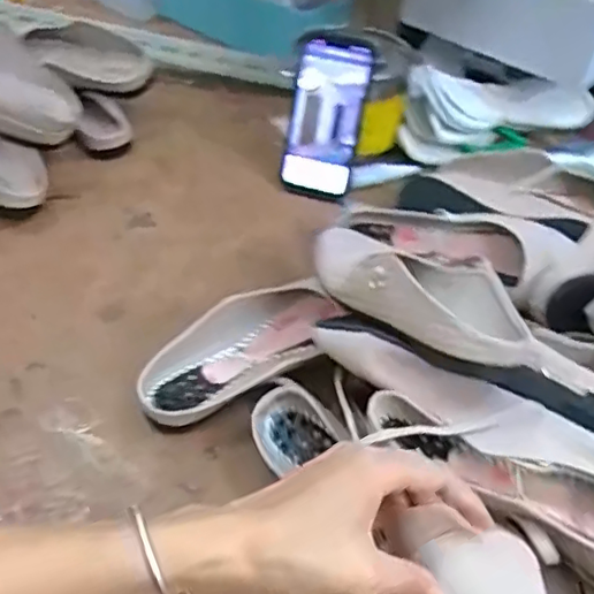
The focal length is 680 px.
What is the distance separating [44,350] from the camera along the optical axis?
59.3 centimetres

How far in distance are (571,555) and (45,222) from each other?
58.1 centimetres

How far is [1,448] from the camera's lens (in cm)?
52.5

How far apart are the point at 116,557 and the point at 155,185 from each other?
1.730 ft

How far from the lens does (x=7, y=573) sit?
291mm

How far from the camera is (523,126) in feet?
2.772

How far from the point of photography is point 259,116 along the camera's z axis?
0.906 m

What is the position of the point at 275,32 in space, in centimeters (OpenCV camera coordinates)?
(-3.3, -40.7, 104.8)

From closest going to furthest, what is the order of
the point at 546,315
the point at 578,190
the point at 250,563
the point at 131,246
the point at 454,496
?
the point at 250,563 → the point at 454,496 → the point at 546,315 → the point at 131,246 → the point at 578,190

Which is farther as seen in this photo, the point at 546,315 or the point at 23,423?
the point at 546,315

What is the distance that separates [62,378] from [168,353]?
101 millimetres

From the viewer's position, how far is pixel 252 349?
591 millimetres

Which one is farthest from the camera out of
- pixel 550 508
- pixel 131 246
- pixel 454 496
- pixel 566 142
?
pixel 566 142

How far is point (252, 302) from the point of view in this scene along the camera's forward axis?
579mm

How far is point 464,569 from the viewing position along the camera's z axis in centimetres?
35.1

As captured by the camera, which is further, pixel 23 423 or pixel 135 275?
pixel 135 275

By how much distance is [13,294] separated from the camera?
64.0cm

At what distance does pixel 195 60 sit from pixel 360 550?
0.752m

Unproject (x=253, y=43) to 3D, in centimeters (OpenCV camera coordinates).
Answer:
(-6.9, -40.8, 109.3)

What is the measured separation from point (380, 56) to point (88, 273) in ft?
1.293

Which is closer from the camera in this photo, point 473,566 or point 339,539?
point 339,539

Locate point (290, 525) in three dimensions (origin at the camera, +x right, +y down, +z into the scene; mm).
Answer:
(-3, 108, 318)

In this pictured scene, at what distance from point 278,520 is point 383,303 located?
19.6cm
